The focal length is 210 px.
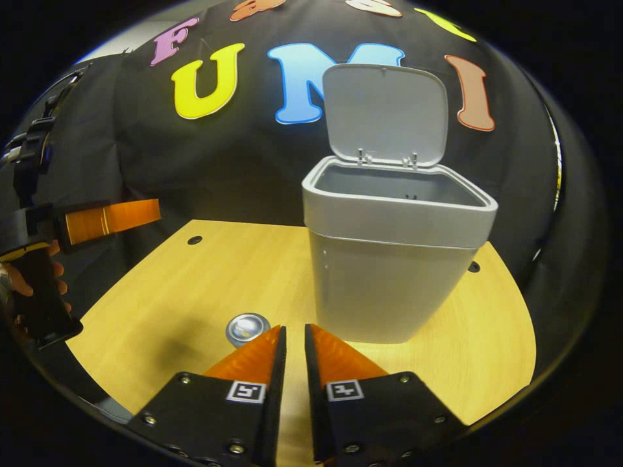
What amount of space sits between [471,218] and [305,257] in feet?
1.394

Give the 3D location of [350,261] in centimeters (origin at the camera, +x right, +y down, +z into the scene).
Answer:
(4.2, 3.4, 22.2)

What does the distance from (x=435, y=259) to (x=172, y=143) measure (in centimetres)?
79.0

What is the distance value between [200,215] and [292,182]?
0.421 meters

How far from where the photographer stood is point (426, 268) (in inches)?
7.89

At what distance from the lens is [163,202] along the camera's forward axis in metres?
0.657

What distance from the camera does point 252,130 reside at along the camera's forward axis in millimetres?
482

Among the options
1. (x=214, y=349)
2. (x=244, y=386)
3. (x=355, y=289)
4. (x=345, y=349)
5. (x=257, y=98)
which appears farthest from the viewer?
(x=257, y=98)

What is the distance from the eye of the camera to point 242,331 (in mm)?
226

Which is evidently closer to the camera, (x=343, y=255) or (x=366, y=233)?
(x=366, y=233)

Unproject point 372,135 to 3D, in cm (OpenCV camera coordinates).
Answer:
(10.0, -17.6, 28.6)

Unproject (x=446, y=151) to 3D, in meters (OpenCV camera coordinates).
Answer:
(0.369, -0.252, 0.432)

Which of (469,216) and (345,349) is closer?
(345,349)

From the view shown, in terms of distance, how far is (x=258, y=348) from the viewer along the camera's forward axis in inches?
3.98

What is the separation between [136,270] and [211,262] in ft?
0.947

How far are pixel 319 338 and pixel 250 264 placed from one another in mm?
431

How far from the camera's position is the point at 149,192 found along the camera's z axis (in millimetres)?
616

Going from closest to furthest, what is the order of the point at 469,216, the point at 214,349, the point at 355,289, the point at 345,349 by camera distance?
the point at 345,349, the point at 469,216, the point at 355,289, the point at 214,349

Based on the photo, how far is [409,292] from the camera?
0.748ft

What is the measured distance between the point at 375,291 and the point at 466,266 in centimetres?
11.9

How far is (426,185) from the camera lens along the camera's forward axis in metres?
0.305

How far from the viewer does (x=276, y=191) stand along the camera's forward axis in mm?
600

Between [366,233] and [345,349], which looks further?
[366,233]
